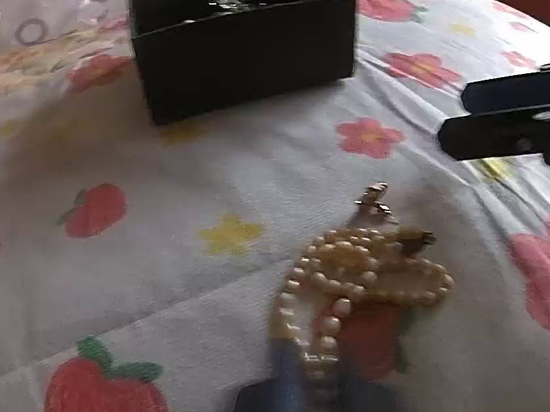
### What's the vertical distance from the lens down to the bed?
About 4.9 in.

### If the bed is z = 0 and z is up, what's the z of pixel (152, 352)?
About 0.0 in.

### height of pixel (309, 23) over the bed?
About 1.8 in.

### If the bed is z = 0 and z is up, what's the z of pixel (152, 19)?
About 1.2 in.

